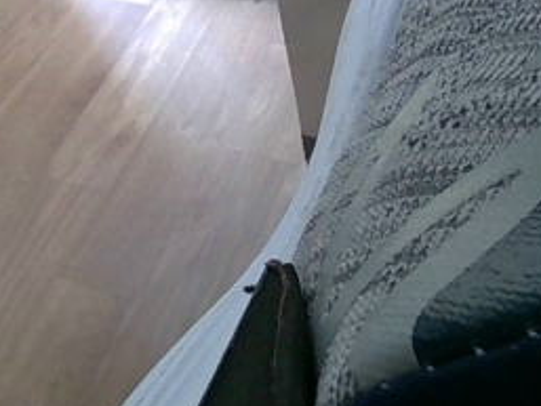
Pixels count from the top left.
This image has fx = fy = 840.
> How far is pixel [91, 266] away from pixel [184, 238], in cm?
Somewhere around 11.8 centimeters.
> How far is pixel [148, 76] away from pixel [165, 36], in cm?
Somewhere around 8.3 centimeters.
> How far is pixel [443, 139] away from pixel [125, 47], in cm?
Somewhere around 121.0 centimeters.
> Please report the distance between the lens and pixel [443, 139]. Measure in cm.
Approximately 9.4 centimeters.
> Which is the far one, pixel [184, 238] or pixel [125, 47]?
Pixel [125, 47], by depth.
